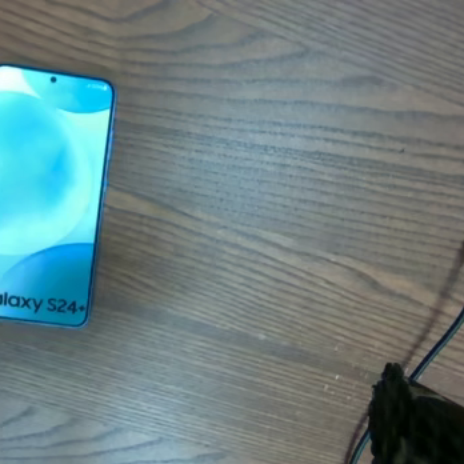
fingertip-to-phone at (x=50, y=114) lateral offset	3 inches left.
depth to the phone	10 inches.
